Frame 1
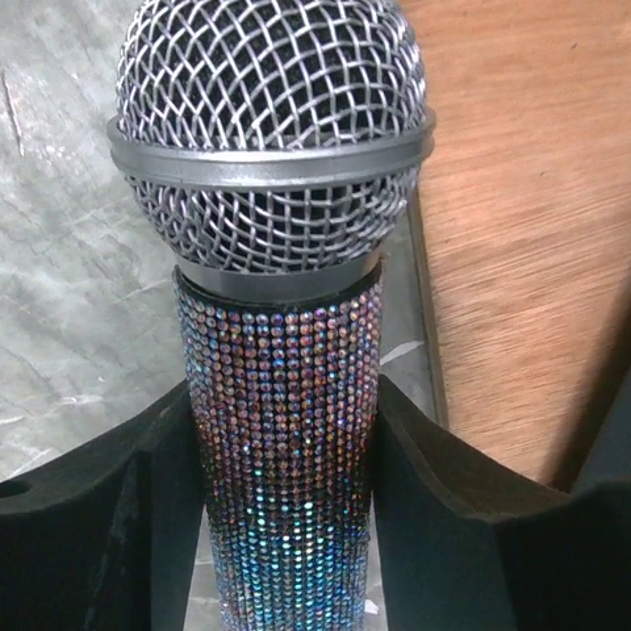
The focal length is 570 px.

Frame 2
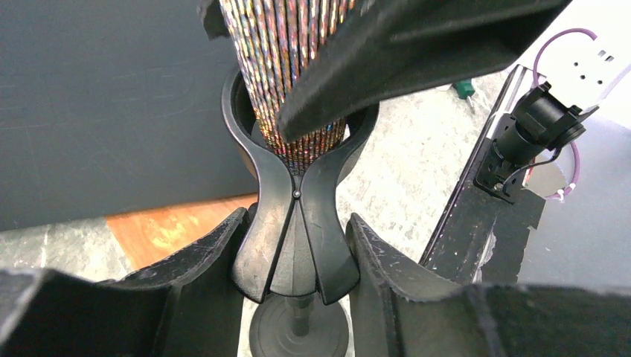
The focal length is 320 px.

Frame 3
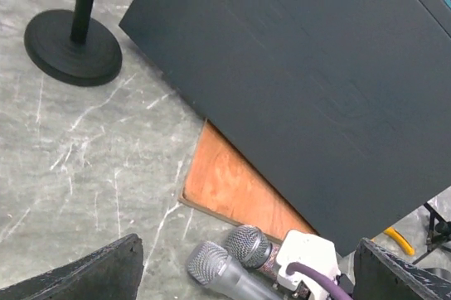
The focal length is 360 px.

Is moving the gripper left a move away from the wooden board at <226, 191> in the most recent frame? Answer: no
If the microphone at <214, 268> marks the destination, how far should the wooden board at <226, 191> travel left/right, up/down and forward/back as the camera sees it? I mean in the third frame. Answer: 0.5 centimeters to the left / 8.7 centimeters down / 8.8 centimeters back
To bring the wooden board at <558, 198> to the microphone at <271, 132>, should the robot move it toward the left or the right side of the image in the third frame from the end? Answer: left
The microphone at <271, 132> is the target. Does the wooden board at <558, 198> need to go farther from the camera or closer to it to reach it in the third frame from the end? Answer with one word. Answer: closer
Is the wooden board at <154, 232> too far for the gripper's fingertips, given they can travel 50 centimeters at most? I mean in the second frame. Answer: no
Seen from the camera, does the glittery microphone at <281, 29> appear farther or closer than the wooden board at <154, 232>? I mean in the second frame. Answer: closer
